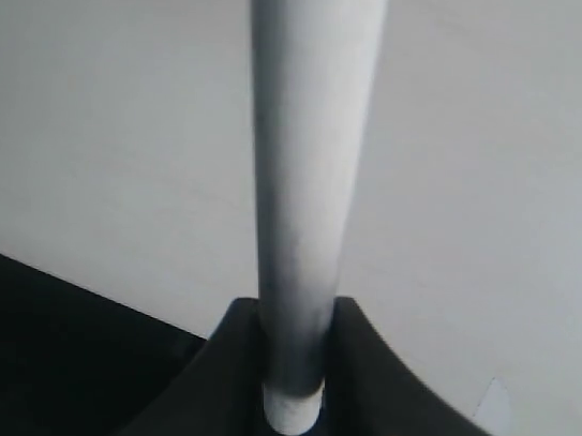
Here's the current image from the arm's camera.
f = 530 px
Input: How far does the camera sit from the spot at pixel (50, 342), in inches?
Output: 12.7 inches
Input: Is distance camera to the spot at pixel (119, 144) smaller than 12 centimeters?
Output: no
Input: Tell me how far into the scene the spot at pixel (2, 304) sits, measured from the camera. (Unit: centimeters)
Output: 31.2 centimeters
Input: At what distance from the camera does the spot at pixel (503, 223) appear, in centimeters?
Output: 26.6 centimeters
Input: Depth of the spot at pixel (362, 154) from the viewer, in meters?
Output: 0.267 meters
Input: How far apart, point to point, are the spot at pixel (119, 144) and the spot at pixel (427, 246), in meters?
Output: 0.170 meters
